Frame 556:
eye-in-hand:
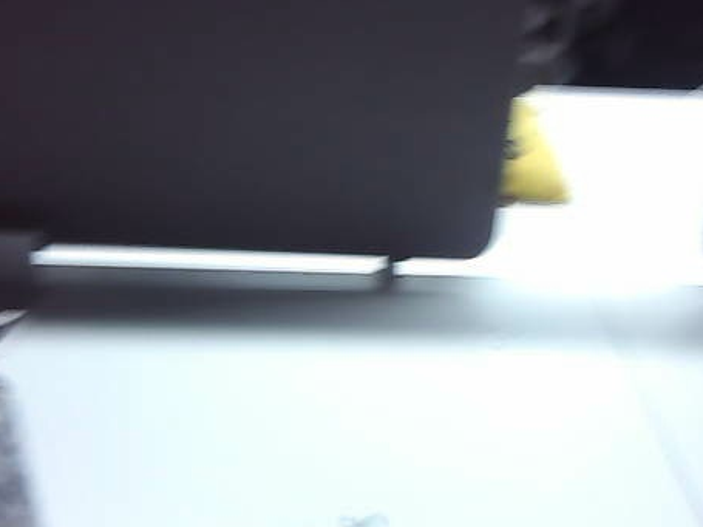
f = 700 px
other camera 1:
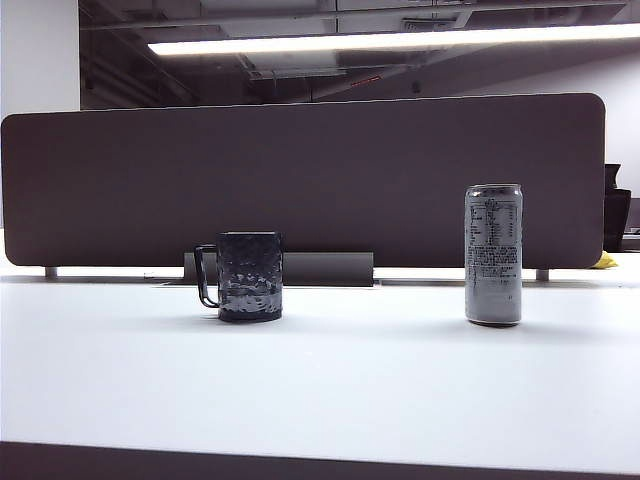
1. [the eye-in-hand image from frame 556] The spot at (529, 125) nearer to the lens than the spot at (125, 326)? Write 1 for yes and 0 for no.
0
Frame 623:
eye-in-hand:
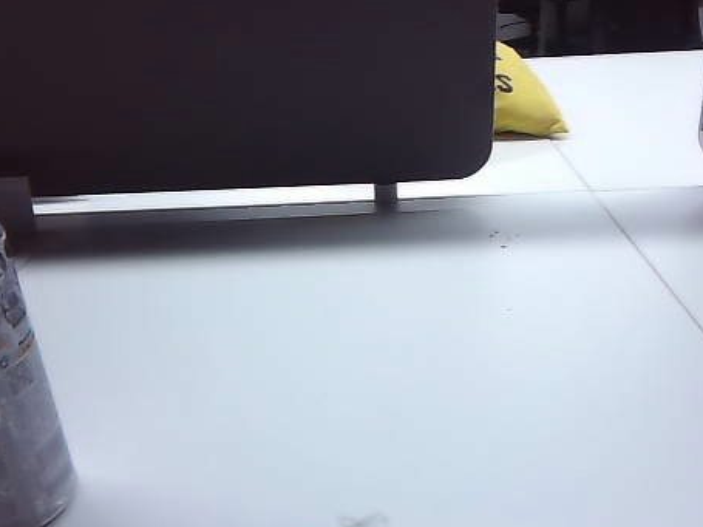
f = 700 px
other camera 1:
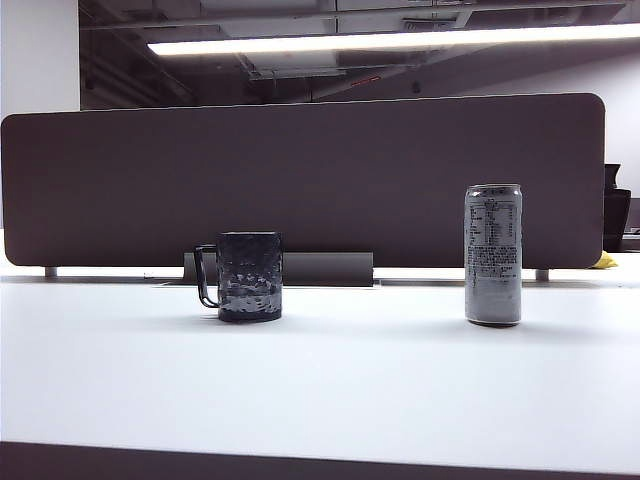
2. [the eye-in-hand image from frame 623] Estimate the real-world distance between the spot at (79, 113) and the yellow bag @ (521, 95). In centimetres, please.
47.1 centimeters
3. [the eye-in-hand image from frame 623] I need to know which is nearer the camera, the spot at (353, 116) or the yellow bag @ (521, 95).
the spot at (353, 116)
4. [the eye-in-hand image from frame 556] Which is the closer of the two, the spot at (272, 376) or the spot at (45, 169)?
the spot at (272, 376)
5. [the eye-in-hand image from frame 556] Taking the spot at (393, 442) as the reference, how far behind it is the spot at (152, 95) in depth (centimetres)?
11.1 centimeters
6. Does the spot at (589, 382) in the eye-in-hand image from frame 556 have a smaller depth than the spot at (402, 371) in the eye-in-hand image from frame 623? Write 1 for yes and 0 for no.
0
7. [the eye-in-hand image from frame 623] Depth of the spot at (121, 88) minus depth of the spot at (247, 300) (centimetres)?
9.0 centimeters
